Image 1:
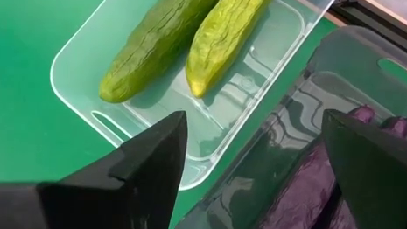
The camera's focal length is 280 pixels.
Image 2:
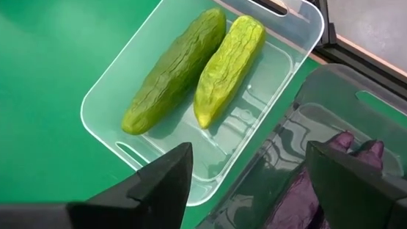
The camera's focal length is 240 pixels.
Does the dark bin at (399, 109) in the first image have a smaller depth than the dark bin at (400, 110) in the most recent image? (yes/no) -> No
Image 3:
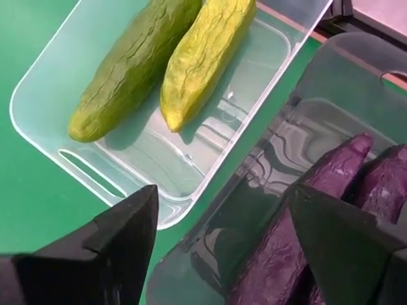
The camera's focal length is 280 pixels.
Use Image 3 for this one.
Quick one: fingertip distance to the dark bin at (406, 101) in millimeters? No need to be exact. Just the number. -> 145
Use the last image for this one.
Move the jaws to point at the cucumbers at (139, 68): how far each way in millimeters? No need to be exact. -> 52 left; 41 up
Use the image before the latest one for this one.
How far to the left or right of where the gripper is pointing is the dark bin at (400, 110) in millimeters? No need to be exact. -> 123 right
